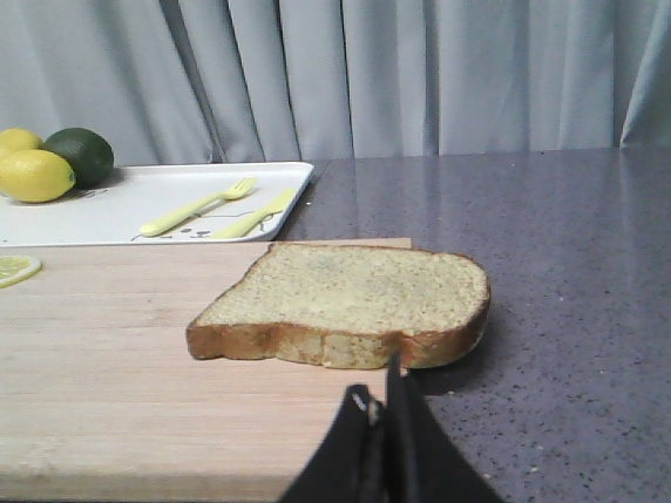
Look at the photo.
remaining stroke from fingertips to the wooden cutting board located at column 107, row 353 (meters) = 0.164
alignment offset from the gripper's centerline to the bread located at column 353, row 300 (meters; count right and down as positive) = [-0.014, 0.050]
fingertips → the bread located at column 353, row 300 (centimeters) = 18.4
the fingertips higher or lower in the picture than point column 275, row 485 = higher
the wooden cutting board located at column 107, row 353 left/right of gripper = left
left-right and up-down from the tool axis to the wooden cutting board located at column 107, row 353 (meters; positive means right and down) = [-0.140, 0.075]
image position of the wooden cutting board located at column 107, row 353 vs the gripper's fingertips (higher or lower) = higher
